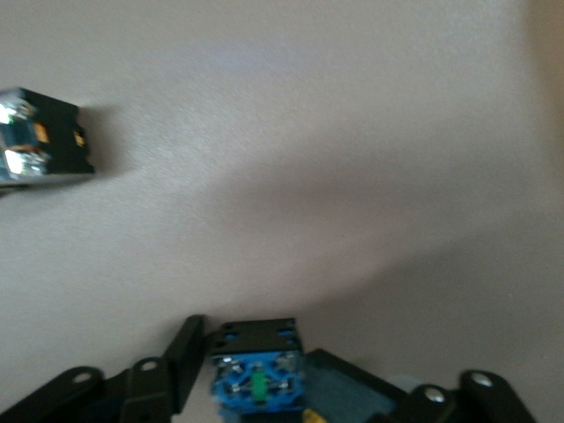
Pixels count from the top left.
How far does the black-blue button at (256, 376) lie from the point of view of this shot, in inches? 4.9 in
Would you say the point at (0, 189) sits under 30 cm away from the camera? yep
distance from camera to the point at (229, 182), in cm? 14.7 cm
